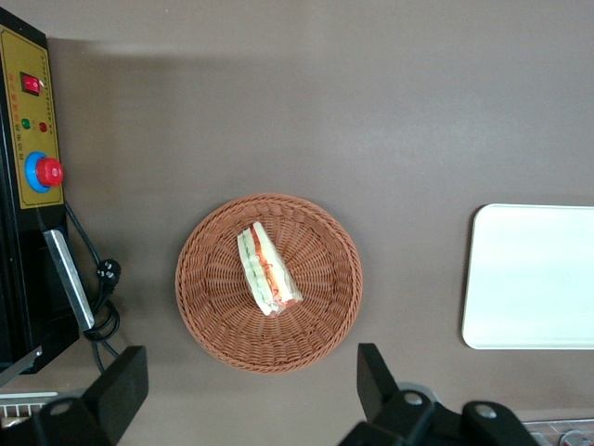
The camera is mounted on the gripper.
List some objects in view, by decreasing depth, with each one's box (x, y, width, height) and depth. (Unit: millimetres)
white rectangular tray: [462, 204, 132, 145], 642 mm
round wicker basket: [175, 194, 187, 180], 608 mm
wrapped sandwich: [238, 221, 65, 96], 504 mm
black control box: [0, 8, 79, 365], 491 mm

